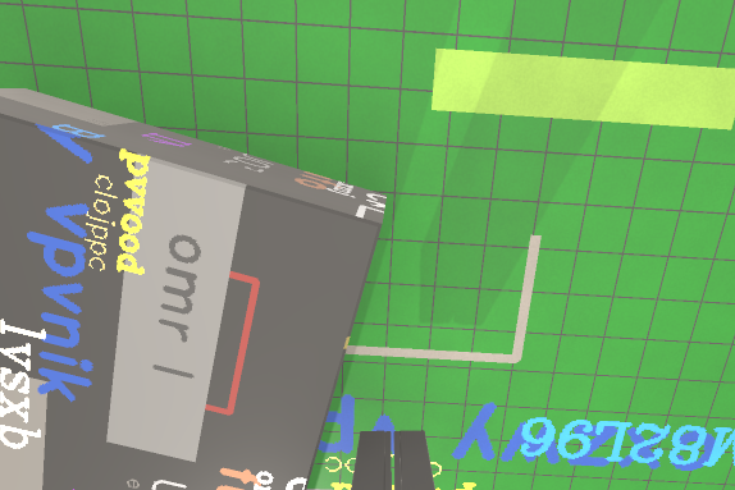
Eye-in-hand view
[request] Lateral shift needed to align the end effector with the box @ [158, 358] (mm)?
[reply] left: 62 millimetres
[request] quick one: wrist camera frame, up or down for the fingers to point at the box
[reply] up
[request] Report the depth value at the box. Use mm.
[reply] ~142 millimetres
